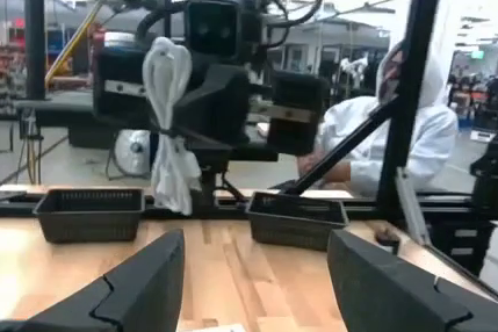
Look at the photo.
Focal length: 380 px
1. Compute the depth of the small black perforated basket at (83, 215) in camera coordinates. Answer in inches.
21.2 in
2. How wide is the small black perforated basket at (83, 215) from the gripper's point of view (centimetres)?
14.4 cm
